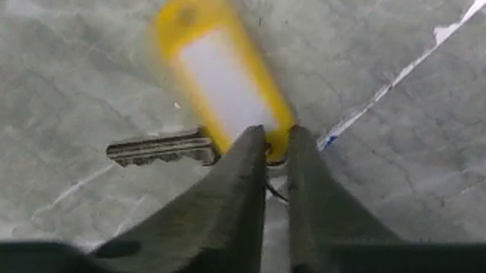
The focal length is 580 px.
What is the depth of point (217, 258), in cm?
7.1
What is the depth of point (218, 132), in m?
0.154
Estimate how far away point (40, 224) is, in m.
0.171
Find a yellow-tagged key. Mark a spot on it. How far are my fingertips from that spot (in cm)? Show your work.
Where the fingertips would meet: at (274, 141), depth ≈ 14.9 cm
Yellow-tagged key: at (206, 49), depth ≈ 14.9 cm
Ahead = object depth − fingertip depth = 14.9 − 14.9 = 0.0 cm
Right of the fingertips ≈ -1.7 cm
Down from the fingertips ≈ -2.3 cm
Total distance = √(ahead² + right² + down²) = √(0.0² + (-1.7)² + (-2.3)²) = 2.9 cm
